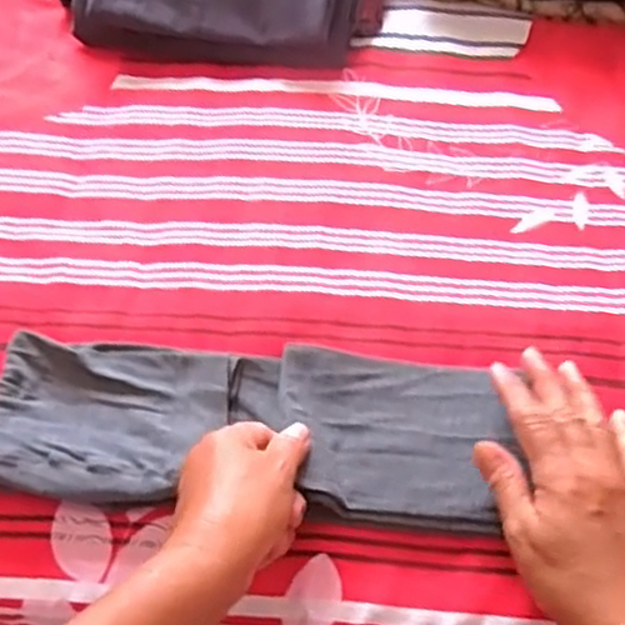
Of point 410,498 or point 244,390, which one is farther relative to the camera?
point 244,390

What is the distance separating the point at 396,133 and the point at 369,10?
5.69 inches

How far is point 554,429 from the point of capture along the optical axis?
0.478 meters

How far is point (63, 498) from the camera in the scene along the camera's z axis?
513 millimetres

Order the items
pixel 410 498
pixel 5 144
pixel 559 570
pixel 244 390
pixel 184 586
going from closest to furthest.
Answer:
1. pixel 184 586
2. pixel 559 570
3. pixel 410 498
4. pixel 244 390
5. pixel 5 144

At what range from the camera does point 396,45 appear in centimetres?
74.9

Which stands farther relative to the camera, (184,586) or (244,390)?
(244,390)

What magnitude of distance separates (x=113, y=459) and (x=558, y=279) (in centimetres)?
33.4

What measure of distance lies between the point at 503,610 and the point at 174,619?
200mm

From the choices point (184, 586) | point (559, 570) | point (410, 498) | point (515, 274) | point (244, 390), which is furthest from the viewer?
point (515, 274)

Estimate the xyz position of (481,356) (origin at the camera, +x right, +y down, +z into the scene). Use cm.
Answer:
(11.5, 3.0, 56.2)

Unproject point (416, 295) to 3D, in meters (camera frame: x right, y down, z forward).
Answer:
(0.074, -0.011, 0.591)

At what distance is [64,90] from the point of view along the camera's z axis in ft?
2.380

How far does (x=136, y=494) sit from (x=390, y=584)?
0.162 metres

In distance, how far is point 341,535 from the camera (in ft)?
1.631

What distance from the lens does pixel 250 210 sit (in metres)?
0.632

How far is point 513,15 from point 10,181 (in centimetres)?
47.2

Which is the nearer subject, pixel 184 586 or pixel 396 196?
pixel 184 586

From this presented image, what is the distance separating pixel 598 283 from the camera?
603 millimetres

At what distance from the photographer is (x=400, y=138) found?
0.676 m

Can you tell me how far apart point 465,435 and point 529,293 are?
0.131m

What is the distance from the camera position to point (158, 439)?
0.524 meters

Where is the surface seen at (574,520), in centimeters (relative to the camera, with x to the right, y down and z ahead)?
(14.0, 11.1, 43.9)
